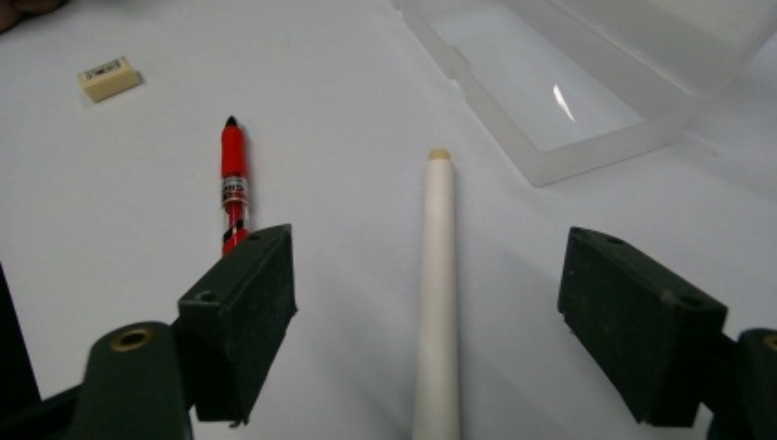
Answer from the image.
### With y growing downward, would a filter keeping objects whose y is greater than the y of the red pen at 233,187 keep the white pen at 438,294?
Yes

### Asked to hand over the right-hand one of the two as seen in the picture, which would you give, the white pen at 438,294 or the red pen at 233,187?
The white pen

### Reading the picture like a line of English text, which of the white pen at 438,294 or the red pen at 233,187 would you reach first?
The red pen

